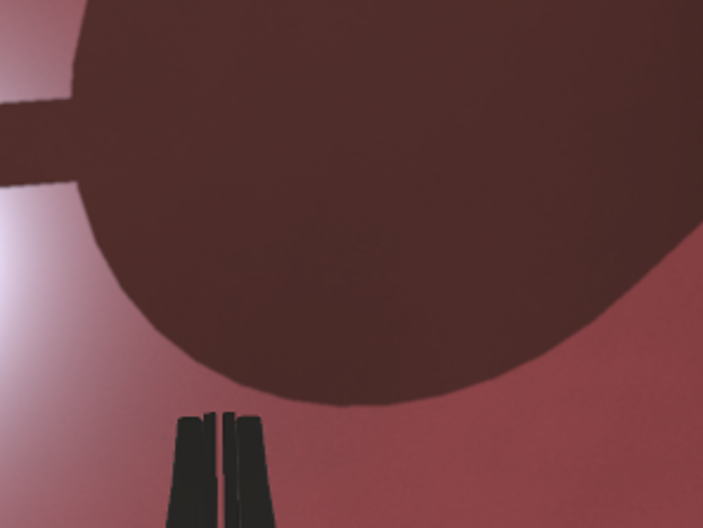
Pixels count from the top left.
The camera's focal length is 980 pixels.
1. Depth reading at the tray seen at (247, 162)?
123 millimeters
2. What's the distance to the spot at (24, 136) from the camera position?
115 millimeters
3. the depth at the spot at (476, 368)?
144 millimeters
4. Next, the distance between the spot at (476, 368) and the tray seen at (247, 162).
47 millimeters
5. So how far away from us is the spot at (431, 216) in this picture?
132 millimeters
